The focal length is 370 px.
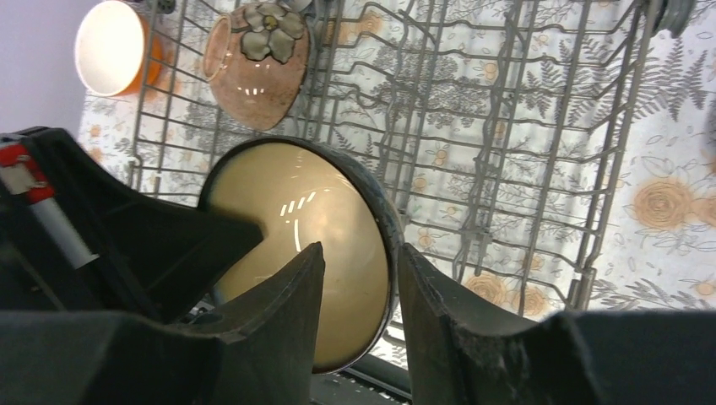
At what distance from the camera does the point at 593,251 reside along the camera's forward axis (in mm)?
248

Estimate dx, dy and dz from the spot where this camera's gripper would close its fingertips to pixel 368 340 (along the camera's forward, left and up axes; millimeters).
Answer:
(25, -4, -46)

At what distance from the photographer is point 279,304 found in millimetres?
85

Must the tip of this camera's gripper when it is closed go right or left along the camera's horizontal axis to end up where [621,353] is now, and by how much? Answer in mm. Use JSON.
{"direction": "right", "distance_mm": 23}

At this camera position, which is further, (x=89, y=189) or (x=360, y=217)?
(x=360, y=217)

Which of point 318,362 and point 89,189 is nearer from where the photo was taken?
point 89,189

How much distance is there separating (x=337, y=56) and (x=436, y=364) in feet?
1.305

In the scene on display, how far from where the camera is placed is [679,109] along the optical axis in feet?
1.019

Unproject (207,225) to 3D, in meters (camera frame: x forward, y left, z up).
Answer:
(0.199, 0.084, -0.010)

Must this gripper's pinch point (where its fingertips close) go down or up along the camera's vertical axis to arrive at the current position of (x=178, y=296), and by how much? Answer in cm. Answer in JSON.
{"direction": "down", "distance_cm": 2.8}

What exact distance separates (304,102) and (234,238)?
0.251m

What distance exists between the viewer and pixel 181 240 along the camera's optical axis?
0.187 m

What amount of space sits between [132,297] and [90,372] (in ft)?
0.495

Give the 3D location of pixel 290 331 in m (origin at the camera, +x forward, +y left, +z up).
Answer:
(0.080, 0.016, -0.027)

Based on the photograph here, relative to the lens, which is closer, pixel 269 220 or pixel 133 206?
pixel 133 206

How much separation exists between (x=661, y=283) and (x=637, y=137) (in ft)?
0.428

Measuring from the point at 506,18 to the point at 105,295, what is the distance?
1.258ft

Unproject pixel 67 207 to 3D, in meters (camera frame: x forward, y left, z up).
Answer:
(0.135, 0.110, 0.000)

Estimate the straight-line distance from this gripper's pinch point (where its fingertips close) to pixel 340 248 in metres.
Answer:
0.068

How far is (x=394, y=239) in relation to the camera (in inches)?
6.41

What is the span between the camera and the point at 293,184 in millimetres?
211

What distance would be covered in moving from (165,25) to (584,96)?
0.513 meters

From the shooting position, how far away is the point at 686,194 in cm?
31.0

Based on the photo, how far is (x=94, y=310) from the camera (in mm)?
144

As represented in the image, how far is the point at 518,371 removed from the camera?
0.040 m

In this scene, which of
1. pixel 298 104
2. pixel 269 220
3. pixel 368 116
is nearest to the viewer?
pixel 269 220

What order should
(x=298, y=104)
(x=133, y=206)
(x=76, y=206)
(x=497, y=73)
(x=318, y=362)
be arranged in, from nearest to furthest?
(x=76, y=206) < (x=133, y=206) < (x=318, y=362) < (x=497, y=73) < (x=298, y=104)
